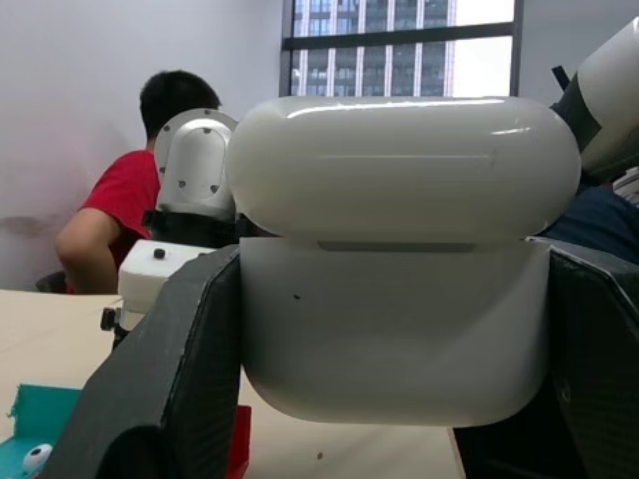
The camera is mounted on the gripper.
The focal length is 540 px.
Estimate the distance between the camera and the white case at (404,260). 8.5cm
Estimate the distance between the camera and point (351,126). 7.8cm
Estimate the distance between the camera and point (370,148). 7.7cm
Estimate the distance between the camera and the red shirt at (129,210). 104.1cm
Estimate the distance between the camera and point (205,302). 7.8cm
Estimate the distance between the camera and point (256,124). 8.2cm
